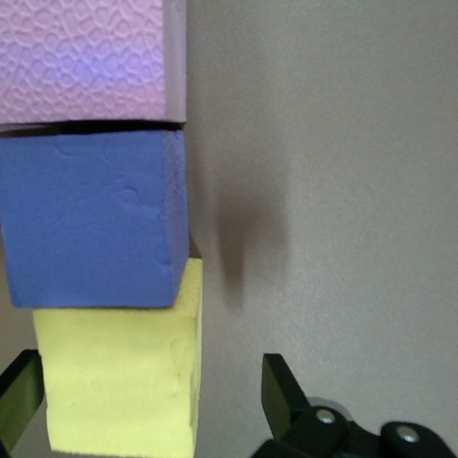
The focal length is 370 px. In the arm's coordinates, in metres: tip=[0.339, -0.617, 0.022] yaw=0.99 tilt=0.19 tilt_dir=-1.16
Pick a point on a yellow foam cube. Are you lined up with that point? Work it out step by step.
Yellow foam cube: pixel (121, 376)
Going straight down, the gripper lands at: (153, 372)
Gap right in the image ~ -0.007 m
Gap up in the image ~ 0.016 m
Image right, in the arm's axes = (cos(yaw), sin(yaw)) = (cos(0.99), sin(0.99)) = (0.549, 0.836)
Image up, in the arm's axes = (-sin(yaw), cos(yaw)) = (-0.836, 0.549)
Move = gap right * image right + gap up * image up = -0.007 * (0.549, 0.836) + 0.016 * (-0.836, 0.549) = (-0.017, 0.003) m
New position = tip + move = (0.339, -0.617) + (-0.017, 0.003) = (0.322, -0.614) m
Distance to move = sqrt((-0.017)**2 + 0.003**2) = 0.017 m
Lined up (within 0.02 m)? 0.017 < 0.02, so yes
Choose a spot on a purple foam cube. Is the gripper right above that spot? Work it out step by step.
Purple foam cube: pixel (89, 218)
Going straight down, the gripper lands at: (153, 372)
Gap right in the image ~ -0.013 m
Gap up in the image ~ 0.076 m
Image right, in the arm's axes = (cos(yaw), sin(yaw)) = (cos(0.99), sin(0.99)) = (0.549, 0.836)
Image up, in the arm's axes = (-sin(yaw), cos(yaw)) = (-0.836, 0.549)
Move = gap right * image right + gap up * image up = -0.013 * (0.549, 0.836) + 0.076 * (-0.836, 0.549) = (-0.071, 0.031) m
New position = tip + move = (0.339, -0.617) + (-0.071, 0.031) = (0.268, -0.586) m
Distance to move = sqrt((-0.071)**2 + 0.031**2) = 0.077 m
Lined up (within 0.02 m)? 0.077 >= 0.02, so no
